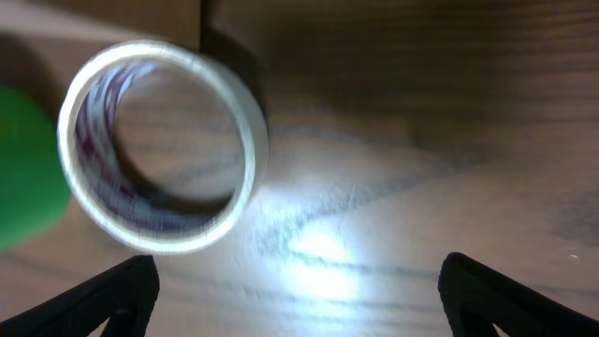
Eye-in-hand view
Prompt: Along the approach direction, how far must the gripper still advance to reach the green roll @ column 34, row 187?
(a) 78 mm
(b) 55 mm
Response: b

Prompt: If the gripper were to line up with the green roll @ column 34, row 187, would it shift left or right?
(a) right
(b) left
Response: b

